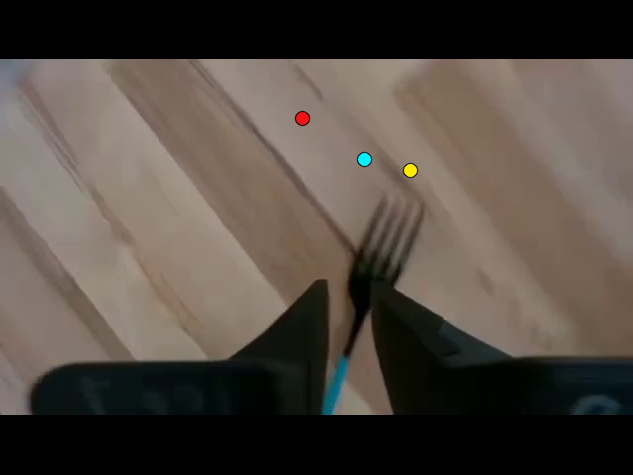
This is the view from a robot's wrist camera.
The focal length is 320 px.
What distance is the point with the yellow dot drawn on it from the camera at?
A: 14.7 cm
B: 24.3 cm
A
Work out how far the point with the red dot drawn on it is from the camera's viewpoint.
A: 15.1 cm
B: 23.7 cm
A
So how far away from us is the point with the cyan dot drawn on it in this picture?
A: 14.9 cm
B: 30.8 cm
A
